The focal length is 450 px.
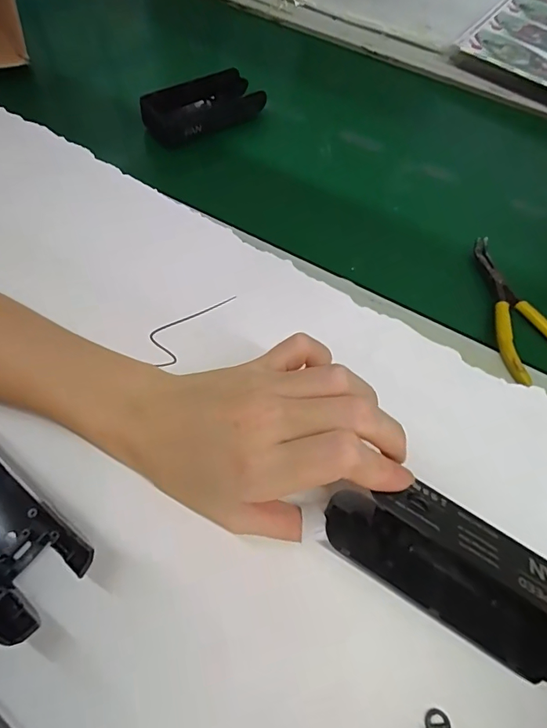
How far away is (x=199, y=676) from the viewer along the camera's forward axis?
0.213 meters

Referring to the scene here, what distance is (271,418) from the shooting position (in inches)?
7.53

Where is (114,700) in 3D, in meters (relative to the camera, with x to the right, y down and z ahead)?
(-0.067, 0.137, 0.205)

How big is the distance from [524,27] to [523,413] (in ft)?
1.605

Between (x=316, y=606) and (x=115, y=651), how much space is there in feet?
0.294

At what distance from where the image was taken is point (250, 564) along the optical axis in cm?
22.9

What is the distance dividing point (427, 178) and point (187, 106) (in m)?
0.225

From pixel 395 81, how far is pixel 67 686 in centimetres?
53.4

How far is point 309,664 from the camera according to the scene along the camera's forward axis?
0.711 feet

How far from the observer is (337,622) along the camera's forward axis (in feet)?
0.734

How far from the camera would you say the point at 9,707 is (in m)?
0.195

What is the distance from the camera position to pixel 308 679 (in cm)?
21.5

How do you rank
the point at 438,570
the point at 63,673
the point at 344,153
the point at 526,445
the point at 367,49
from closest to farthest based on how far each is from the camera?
the point at 63,673, the point at 438,570, the point at 526,445, the point at 344,153, the point at 367,49

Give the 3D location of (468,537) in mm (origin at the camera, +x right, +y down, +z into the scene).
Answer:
(77, 67, 196)

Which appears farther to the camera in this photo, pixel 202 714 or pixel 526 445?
pixel 526 445

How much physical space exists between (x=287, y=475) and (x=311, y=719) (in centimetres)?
10.7

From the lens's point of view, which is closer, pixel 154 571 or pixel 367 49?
pixel 154 571

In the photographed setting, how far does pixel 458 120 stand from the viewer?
0.433m

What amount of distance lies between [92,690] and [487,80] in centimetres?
57.5

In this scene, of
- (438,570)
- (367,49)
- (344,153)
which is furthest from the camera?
(367,49)

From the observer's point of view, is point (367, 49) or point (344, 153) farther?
point (367, 49)

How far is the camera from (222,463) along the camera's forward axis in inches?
7.59

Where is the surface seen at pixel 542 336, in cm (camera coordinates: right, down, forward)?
(18.5, -2.2, 32.2)
